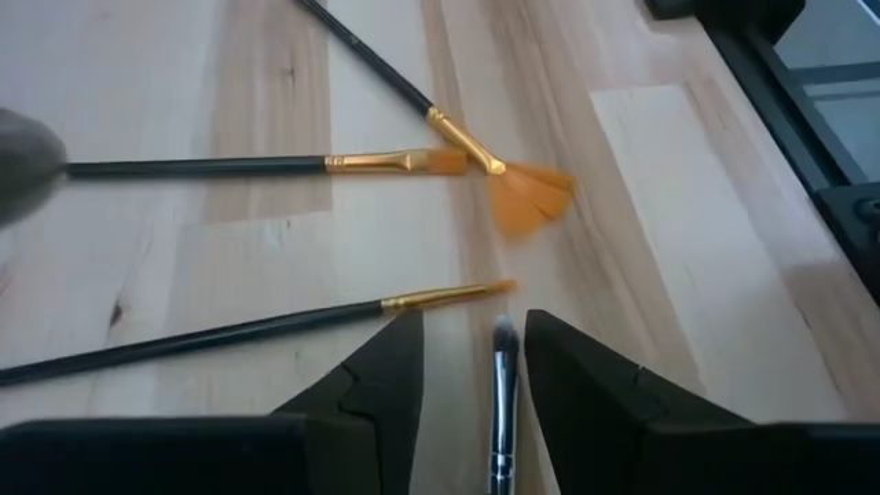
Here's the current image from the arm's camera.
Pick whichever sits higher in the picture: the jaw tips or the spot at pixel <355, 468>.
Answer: In the picture, the jaw tips appear higher than the spot at pixel <355, 468>.
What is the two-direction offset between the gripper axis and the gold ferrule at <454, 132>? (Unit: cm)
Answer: It's 0.7 centimeters to the left and 4.3 centimeters up in the gripper's frame.
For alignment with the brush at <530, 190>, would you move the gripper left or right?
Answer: From what I can see, right.
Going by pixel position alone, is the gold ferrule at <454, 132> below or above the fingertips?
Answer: The gold ferrule at <454, 132> appears above the fingertips in the shot.
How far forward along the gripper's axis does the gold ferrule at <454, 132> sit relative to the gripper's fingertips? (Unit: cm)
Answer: About 4.7 centimeters along the axis.
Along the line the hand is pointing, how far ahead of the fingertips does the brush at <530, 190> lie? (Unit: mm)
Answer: 34 millimeters along the approach axis.
